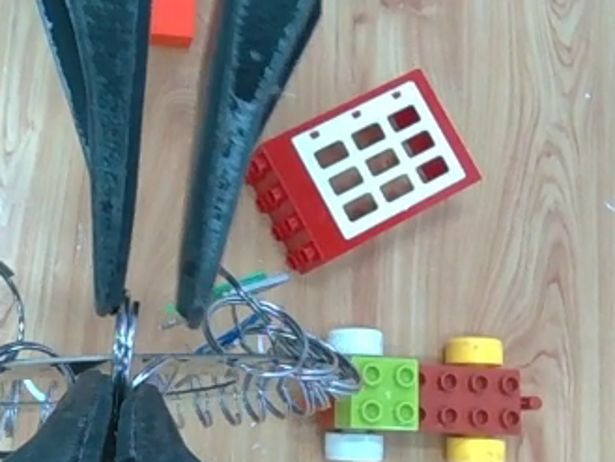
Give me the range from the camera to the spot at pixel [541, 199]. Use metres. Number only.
0.473
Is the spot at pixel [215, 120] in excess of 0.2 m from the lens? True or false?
False
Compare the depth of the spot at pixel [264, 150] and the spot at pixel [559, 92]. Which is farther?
spot at pixel [559, 92]
